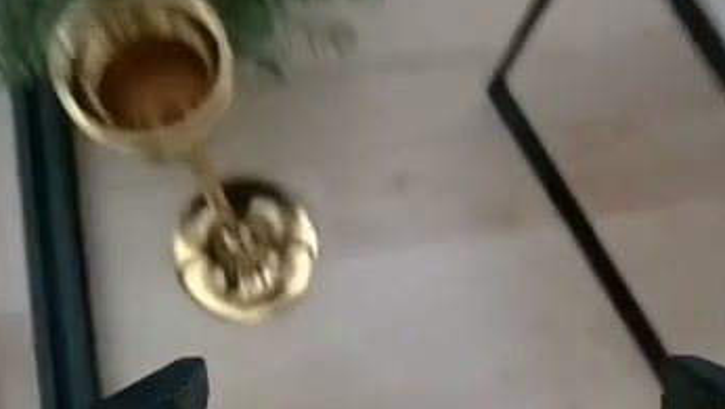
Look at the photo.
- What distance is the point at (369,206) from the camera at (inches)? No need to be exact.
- ~13in.
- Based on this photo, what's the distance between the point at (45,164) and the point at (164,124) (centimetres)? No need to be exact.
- ~20cm.
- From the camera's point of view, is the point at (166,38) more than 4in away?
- Yep.
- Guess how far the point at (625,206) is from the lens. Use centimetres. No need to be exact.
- ~34cm.
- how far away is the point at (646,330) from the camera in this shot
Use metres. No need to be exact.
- ~0.32m.
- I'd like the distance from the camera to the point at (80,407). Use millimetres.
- ~279mm.
